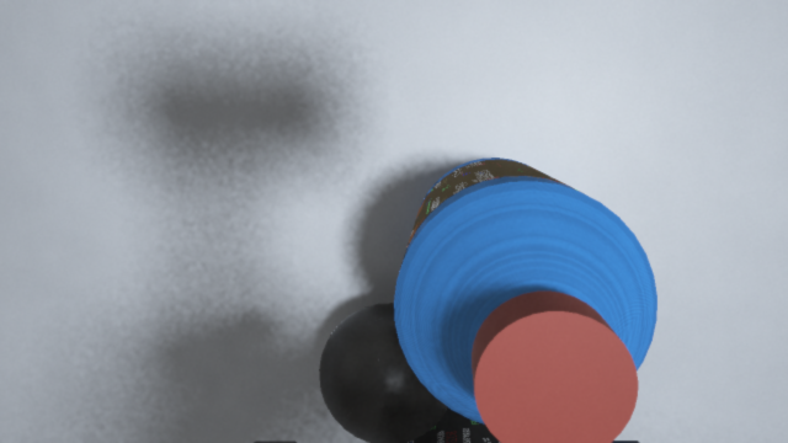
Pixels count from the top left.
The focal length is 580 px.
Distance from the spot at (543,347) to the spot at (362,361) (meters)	0.12
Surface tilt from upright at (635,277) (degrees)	35
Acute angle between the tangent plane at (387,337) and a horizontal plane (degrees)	50
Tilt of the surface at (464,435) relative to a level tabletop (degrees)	90
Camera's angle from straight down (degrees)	11
